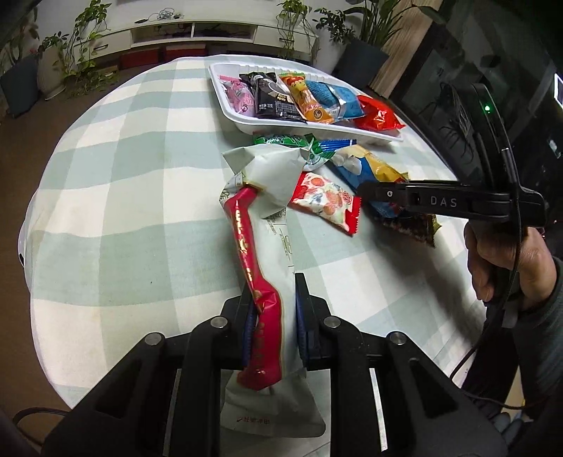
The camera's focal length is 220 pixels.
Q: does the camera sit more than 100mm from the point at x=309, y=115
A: yep
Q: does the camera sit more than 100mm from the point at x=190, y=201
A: yep
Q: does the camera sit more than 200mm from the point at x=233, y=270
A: nope
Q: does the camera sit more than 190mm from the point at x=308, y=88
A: yep
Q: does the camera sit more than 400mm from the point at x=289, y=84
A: nope
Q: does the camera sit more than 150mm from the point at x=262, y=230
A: nope
